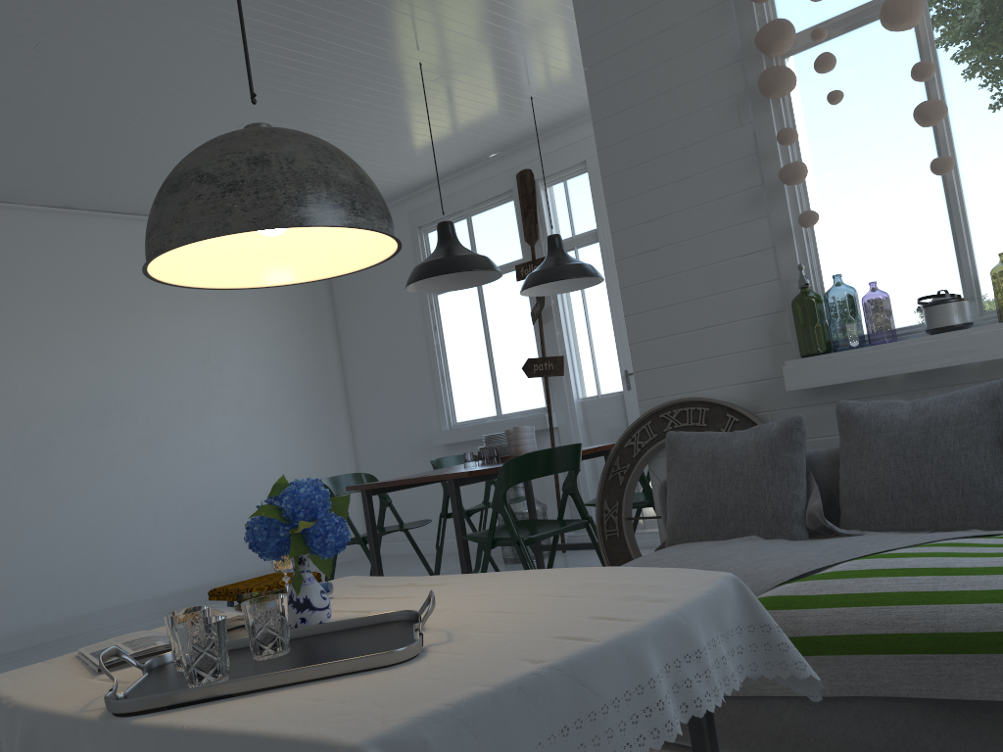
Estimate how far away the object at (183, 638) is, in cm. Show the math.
Endpoints: (186, 607), (186, 668)
Physical size: about 12.6 cm
Size in pixels = 668 - 607 = 61 px
Focal length: about 870 px
Distance from the camera = focal length * physical size / size in pixels = 870 * 12.6 / 61 = 179.7 cm
